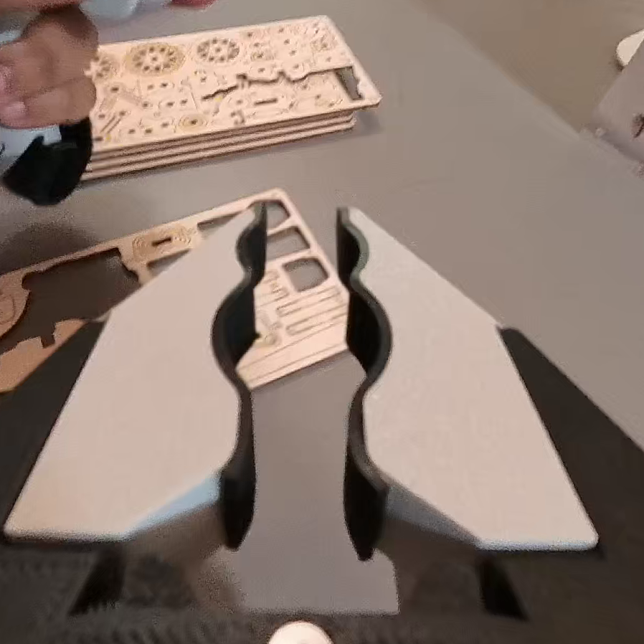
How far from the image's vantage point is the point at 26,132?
195 mm

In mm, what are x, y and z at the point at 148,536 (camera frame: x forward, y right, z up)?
(67, -20, -23)

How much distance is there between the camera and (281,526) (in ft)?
0.633

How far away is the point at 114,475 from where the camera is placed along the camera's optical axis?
0.071m

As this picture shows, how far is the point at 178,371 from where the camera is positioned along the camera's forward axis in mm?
85

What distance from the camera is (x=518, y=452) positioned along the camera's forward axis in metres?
0.076

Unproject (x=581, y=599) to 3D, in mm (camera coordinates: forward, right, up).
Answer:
(62, 26, -27)

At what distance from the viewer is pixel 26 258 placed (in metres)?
0.242

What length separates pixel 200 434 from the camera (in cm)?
7.7

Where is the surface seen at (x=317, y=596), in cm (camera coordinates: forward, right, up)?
(18.3, -0.2, -8.1)

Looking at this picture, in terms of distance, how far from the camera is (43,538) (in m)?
0.065

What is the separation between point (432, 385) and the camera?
85 millimetres
